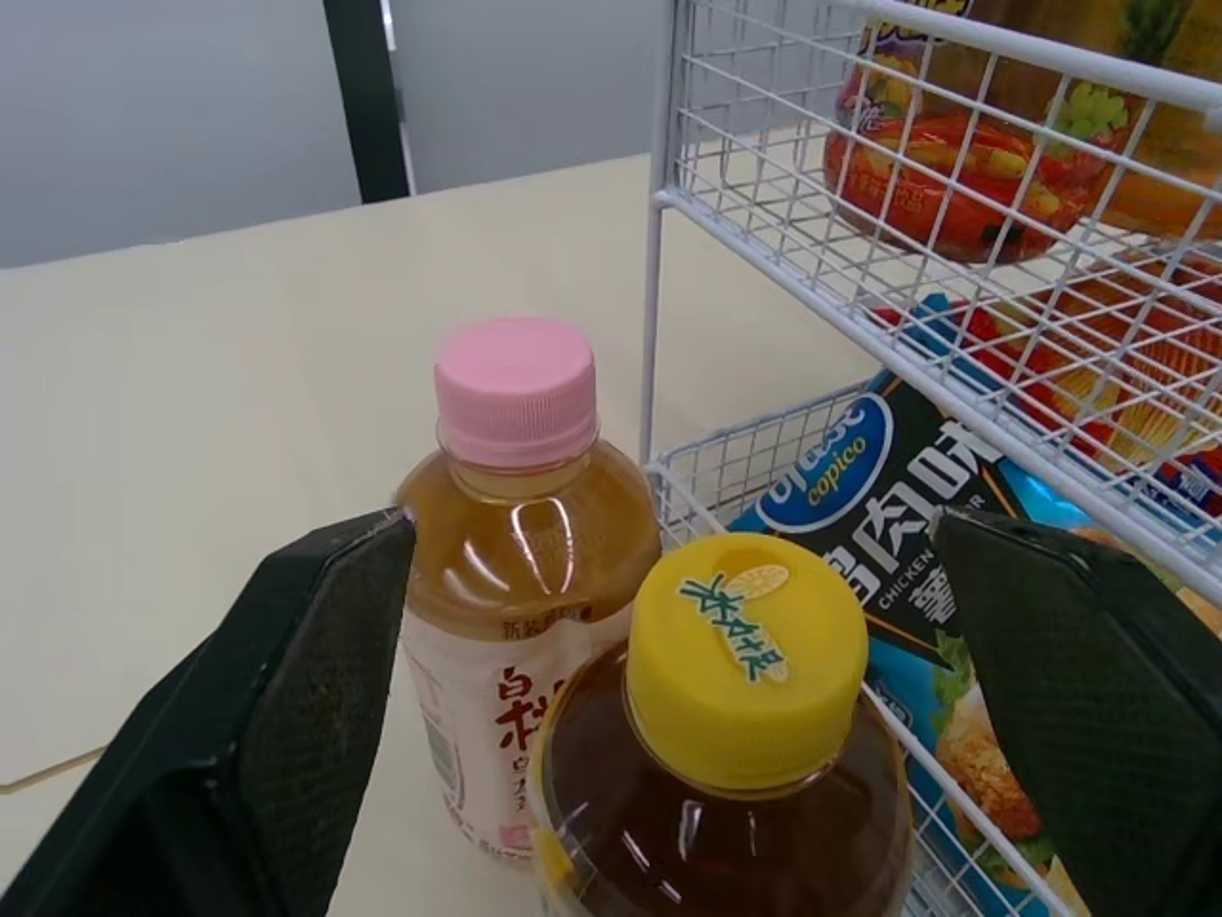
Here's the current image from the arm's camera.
Q1. How far off is the yellow cap near column 749, row 629 from whoever took this picture (inches)? Number only.
A1. 3.6

Q2. how wide the yellow cap near column 749, row 629 is (inches)? Number only.
A2. 1.1

Q3. What would you say the width of the pink cap near column 516, row 377 is (inches)? Number only.
A3. 1.1

